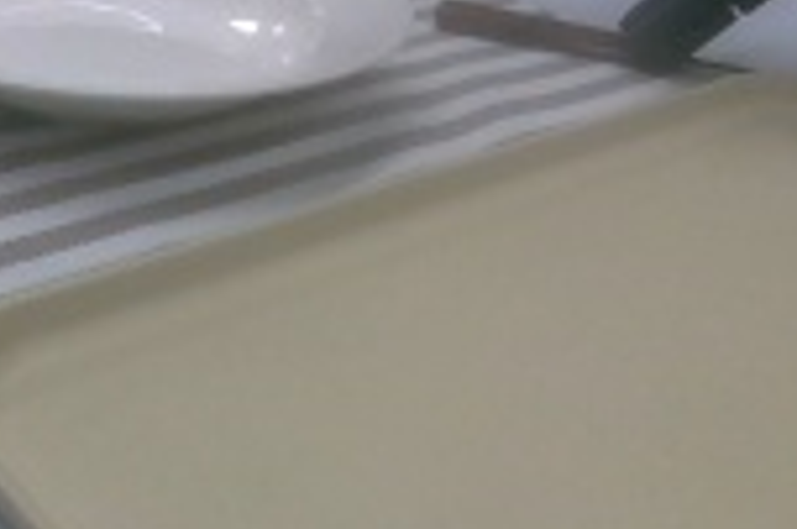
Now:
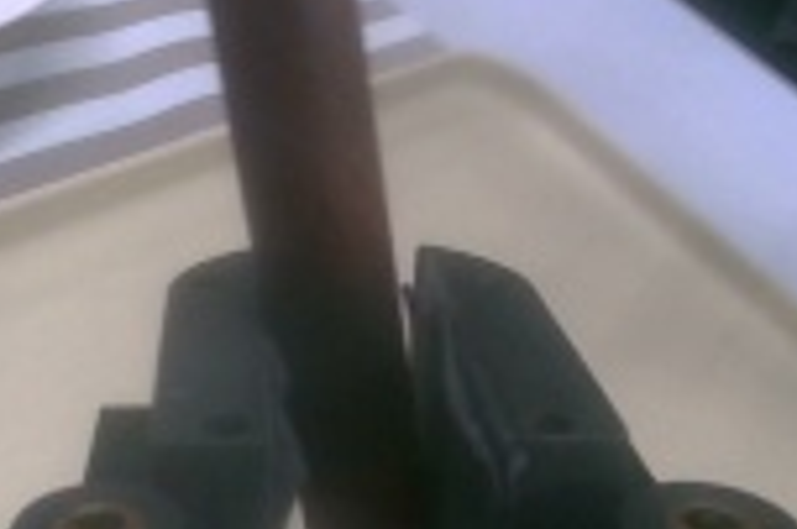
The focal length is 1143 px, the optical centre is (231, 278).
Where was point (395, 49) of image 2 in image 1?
[690, 88]
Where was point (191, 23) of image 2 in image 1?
[505, 89]
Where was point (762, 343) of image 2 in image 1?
out of view
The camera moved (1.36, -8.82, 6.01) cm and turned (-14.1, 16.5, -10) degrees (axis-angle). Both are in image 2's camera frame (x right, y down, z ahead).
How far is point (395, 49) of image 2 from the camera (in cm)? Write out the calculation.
In image 1: (690, 88)
Lens distortion: small
Corrected for the turn = (690, 88) rotated by (14.1, -16.5, 10) degrees = (405, -137)
Shift in y = -137 - 49 = -186 px
Pixels from centre = -137 - 278 = -415 px
Depth = (focal length * move down - pixels from centre * move ahead) / shift = (1143 * (-8.82) - (-415) * 6.01) / (-186) = (-10081.26 - (-2494.15)) / (-186) = -7587.11 / (-186) = 40.8 cm
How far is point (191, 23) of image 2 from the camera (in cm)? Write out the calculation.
In image 1: (505, 89)
Lens distortion: small
Corrected for the turn = (505, 89) rotated by (14.1, -16.5, 10) degrees = (233, -183)
Shift in y = -183 - 23 = -206 px
Pixels from centre = -183 - 278 = -461 px
Depth = (focal length * move down - pixels from centre * move ahead) / shift = (1143 * (-8.82) - (-461) * 6.01) / (-206) = (-10081.26 - (-2770.61)) / (-206) = -7310.65 / (-206) = 35.5 cm
